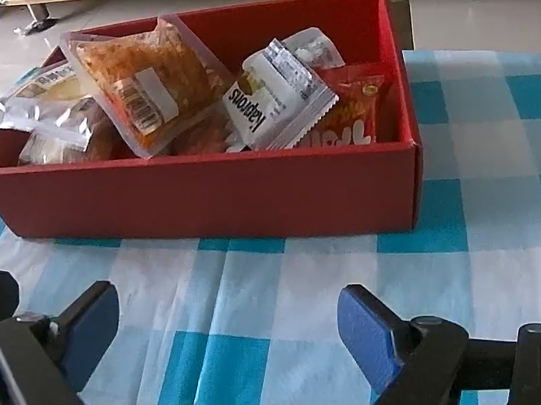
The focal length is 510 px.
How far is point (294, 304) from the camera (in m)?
0.271
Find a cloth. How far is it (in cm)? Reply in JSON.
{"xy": [227, 339], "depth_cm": 26.5}
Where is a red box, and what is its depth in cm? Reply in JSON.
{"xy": [341, 189], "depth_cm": 26.4}
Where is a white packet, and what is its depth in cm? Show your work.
Pixel: (276, 100)
Opposite edges: (239, 135), (305, 66)
Size in pixels = sqrt((305 - 239)^2 + (135 - 66)^2) = 95 px
True size ≈ 5.6 cm
Depth = focal length * true size / size in pixels = 510 * 5.6 / 95 = 30.1 cm
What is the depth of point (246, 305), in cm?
27.7
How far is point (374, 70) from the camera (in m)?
0.309
